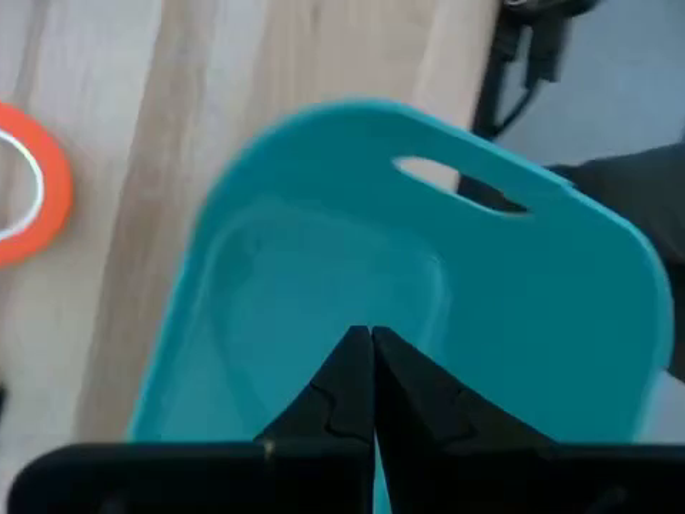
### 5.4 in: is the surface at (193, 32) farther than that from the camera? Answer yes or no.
yes

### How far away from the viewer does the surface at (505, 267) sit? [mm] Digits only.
228

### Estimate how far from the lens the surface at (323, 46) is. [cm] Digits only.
24.0

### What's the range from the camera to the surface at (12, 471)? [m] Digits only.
0.198

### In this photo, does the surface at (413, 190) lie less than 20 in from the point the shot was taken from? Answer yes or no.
yes

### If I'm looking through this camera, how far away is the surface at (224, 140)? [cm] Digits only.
22.3

